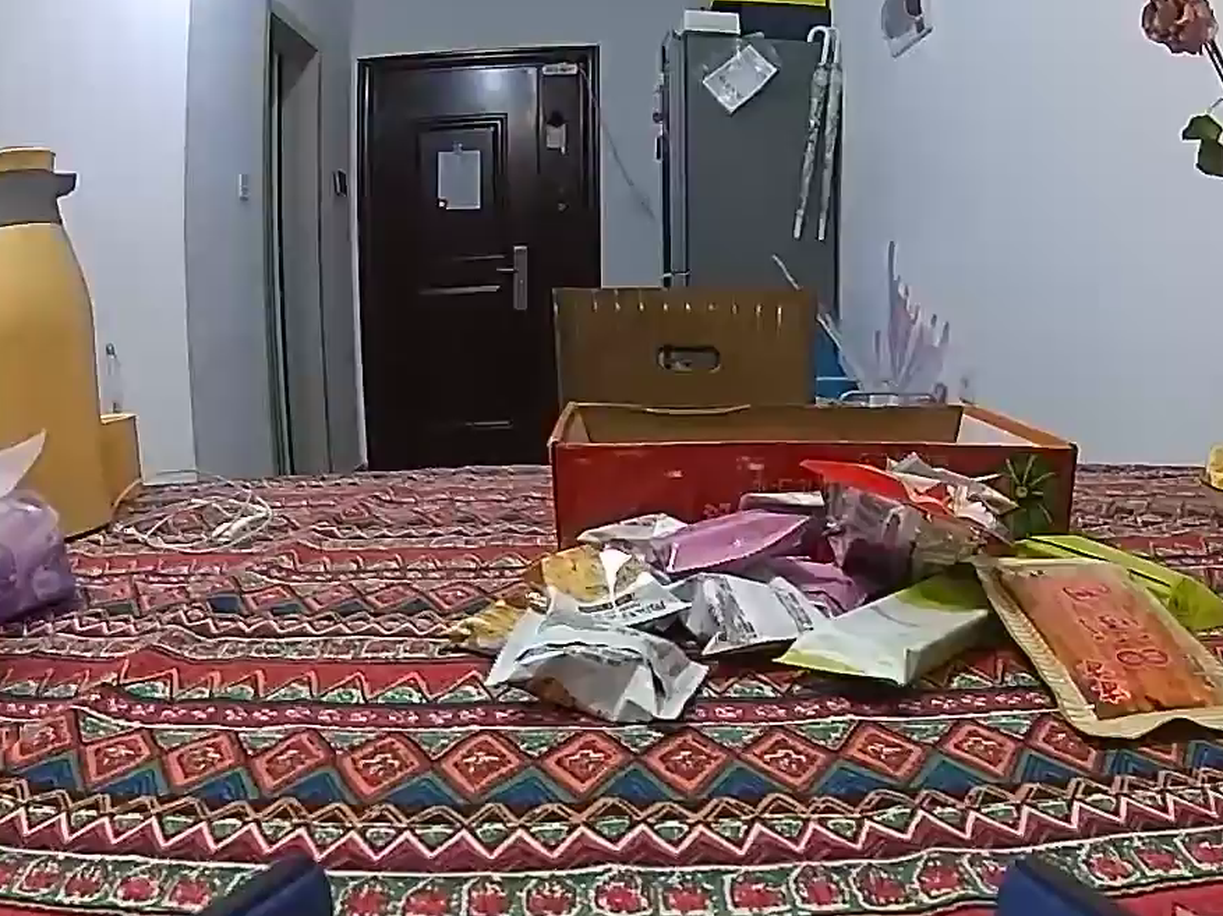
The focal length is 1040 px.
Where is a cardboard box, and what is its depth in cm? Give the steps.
Position in the image: (632, 347)
Endpoints: (558, 348), (813, 348)
Size in the image = 813 - 558 = 255 px
Physical size ≈ 38.2 cm
Distance = focal length * physical size / size in the image = 1040 * 38.2 / 255 = 155.8 cm
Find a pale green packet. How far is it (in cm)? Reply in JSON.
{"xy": [1181, 586], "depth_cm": 49.7}
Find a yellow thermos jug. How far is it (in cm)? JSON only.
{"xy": [13, 322], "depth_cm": 63.6}
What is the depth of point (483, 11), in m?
4.45
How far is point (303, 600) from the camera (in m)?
0.55
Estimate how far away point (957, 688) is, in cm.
42.3
